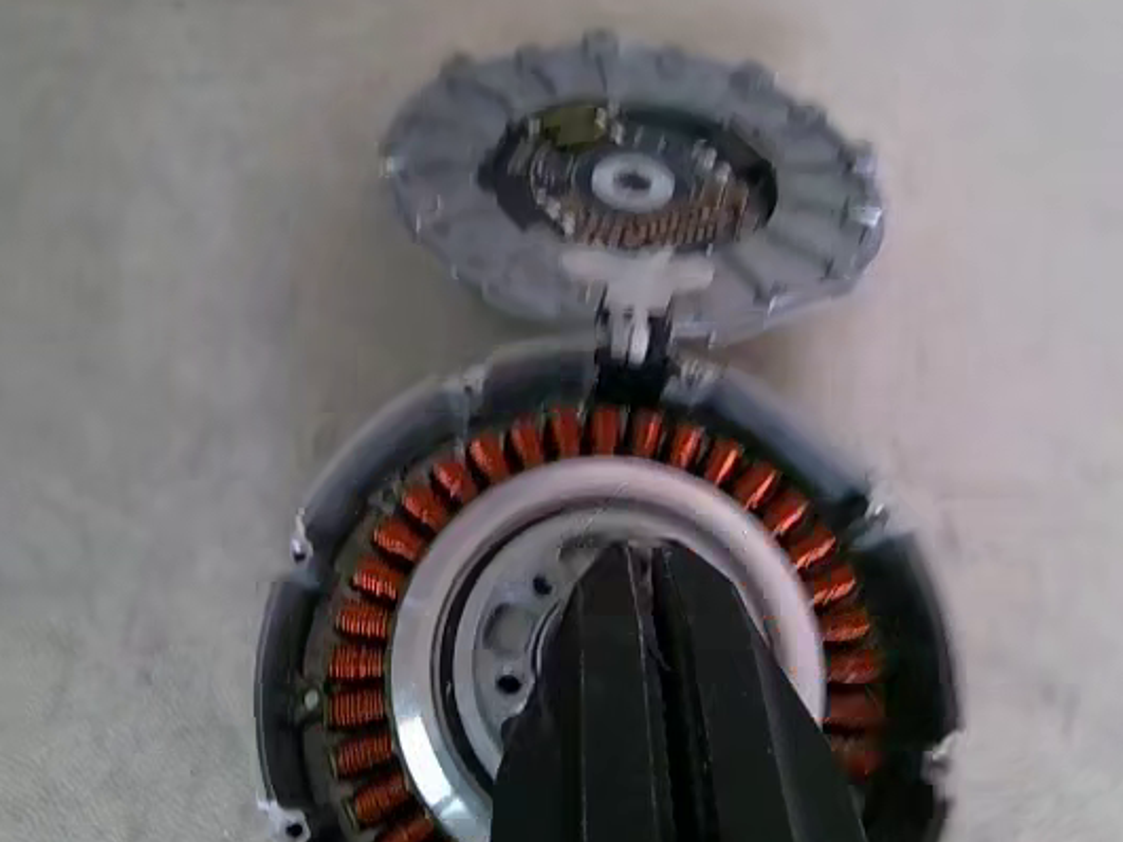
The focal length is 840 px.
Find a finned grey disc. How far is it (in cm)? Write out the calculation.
Location: (614, 144)
Edge pixels: (384, 154), (882, 214)
Span in the image = √((882 − 384)² + (214 − 154)²) = 502 px
Real span ≈ 8.8 cm
Depth = focal length × real span ÷ span in the image = 840 × 8.8 ÷ 502 = 14.7 cm
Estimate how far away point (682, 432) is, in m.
0.13
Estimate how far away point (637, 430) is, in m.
0.13
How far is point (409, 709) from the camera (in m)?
0.11
